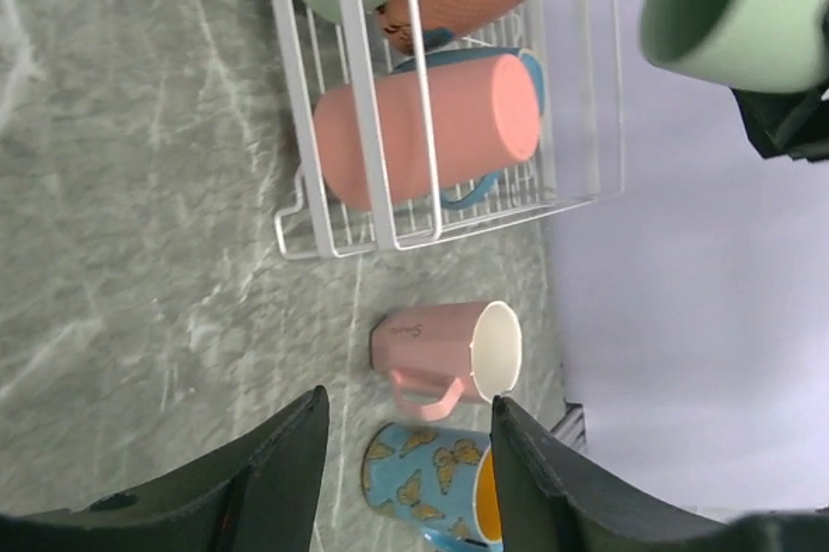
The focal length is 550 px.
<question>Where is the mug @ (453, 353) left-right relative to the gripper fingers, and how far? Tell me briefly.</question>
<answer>Something like 0.020 metres to the right.</answer>
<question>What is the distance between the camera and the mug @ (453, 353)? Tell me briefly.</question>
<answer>Estimated at 0.411 metres.</answer>
